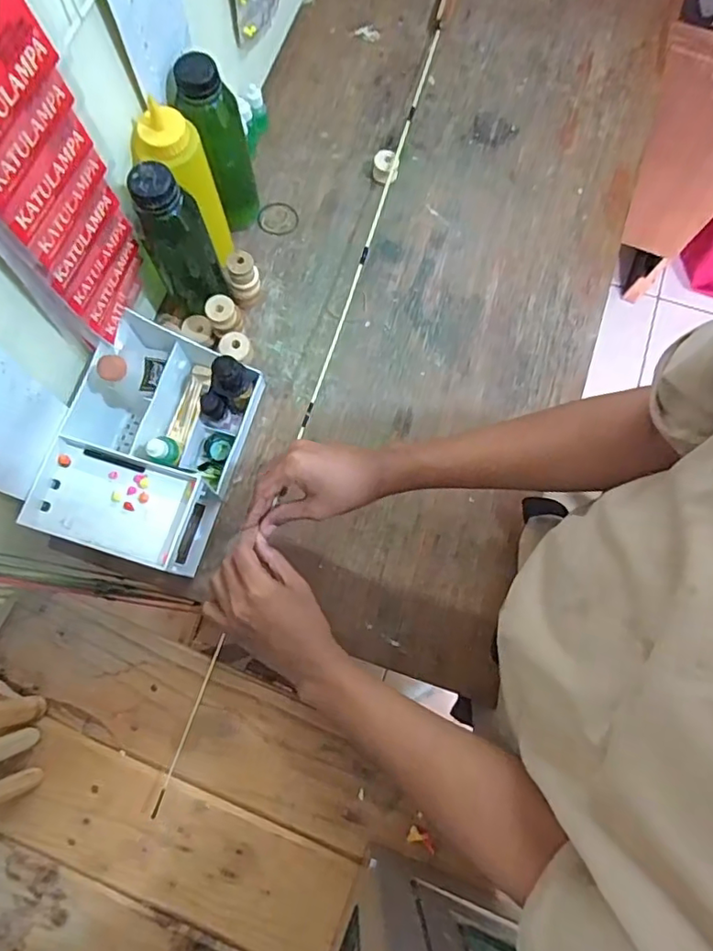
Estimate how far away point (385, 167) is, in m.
0.703
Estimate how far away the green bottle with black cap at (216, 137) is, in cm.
61.7
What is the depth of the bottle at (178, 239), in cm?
58.8
